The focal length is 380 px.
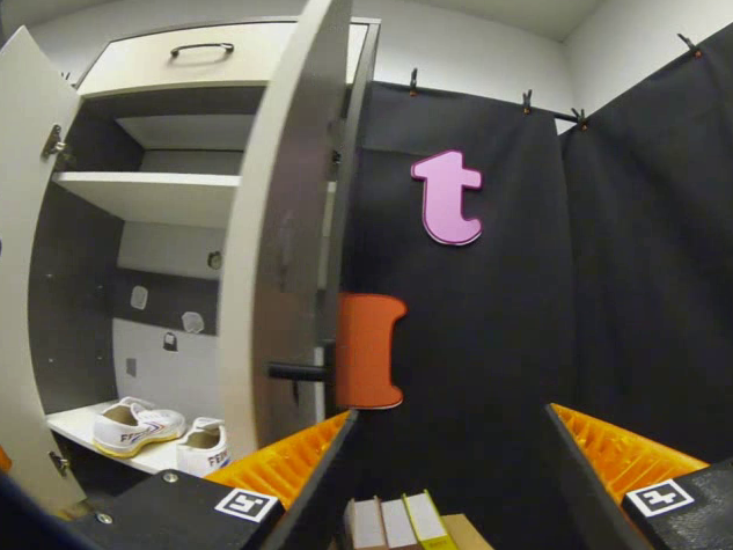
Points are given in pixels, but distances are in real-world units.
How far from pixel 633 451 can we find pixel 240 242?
0.176 m

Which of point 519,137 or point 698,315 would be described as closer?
point 698,315

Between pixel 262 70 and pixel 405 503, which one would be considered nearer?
pixel 262 70

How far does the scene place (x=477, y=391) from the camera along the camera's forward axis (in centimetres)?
76.5

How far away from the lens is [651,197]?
602mm

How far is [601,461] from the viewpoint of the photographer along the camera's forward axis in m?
0.089

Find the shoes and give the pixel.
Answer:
[137, 425]

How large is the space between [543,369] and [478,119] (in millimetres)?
788

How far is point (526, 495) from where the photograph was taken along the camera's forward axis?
68.6 cm

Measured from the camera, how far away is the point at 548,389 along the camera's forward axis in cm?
74.4

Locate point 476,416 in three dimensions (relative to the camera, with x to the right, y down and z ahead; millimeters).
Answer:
(228, 367, 751)

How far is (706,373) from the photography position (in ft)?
1.366

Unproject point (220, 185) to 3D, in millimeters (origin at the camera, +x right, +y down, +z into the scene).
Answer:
(-184, -116, 417)

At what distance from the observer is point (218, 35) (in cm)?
43.5

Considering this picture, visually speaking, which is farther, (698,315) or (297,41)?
(698,315)

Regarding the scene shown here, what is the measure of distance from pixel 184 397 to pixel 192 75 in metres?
0.649

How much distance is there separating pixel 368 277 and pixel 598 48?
1657 mm

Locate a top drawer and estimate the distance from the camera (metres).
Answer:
(204, 57), 0.424 metres

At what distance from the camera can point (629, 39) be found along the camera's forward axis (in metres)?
0.959
